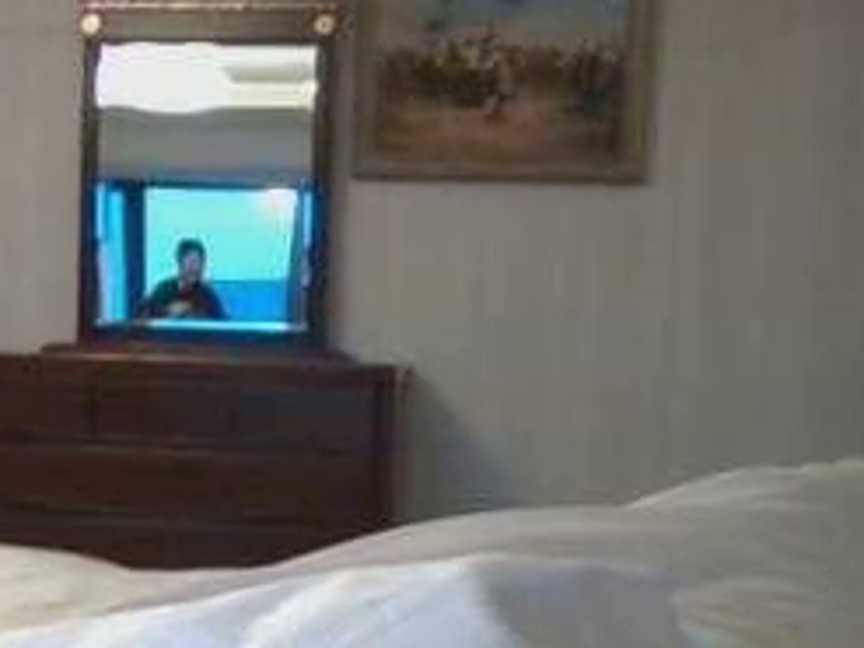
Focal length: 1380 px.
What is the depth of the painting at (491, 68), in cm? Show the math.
Actual size: about 75.8 cm
Edge pixels: (358, 68), (648, 68)
Size in the image = 648 - 358 = 290 px
Depth = focal length * actual size / size in the image = 1380 * 75.8 / 290 = 360.7 cm
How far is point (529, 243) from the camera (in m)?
3.65
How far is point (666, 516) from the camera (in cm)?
105.6
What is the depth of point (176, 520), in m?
3.32
